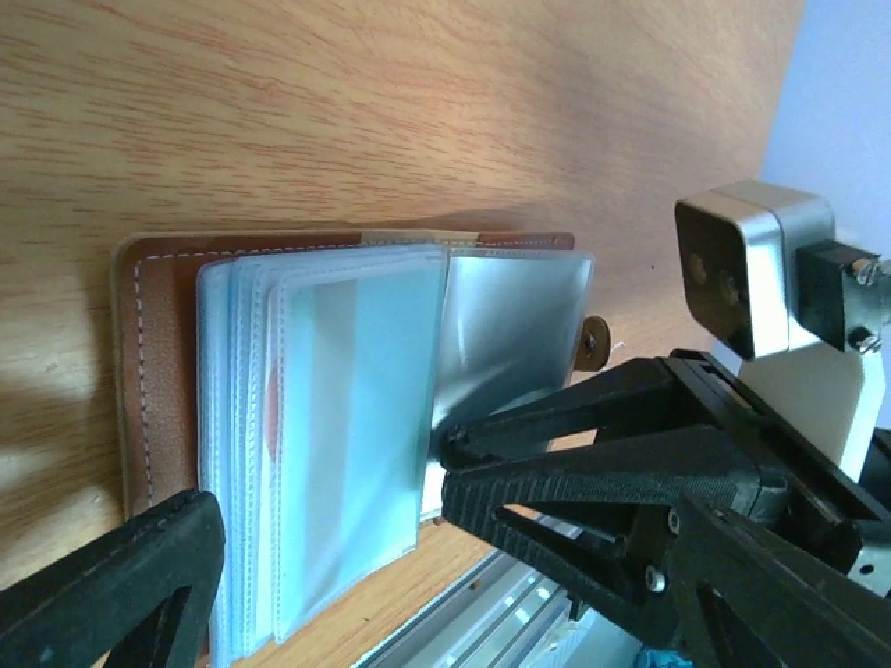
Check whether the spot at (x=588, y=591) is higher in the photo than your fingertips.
no

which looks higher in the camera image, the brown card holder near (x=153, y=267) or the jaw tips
the brown card holder near (x=153, y=267)

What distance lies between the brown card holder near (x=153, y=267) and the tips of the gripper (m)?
approx 0.069m

